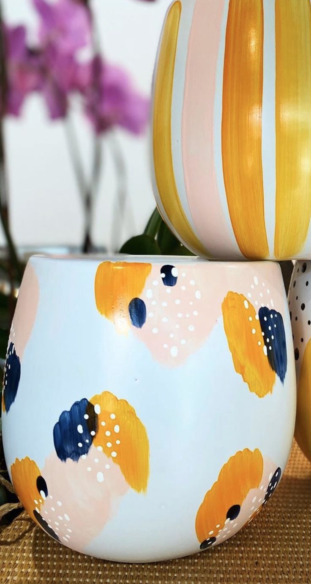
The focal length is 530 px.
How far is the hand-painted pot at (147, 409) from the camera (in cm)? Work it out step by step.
Endpoints: (147, 255), (147, 561)
True size ≈ 17.7 cm
Size in the image = 561 - 255 = 306 px
Distance = focal length · true size / size in the image = 530 · 17.7 / 306 = 30.7 cm
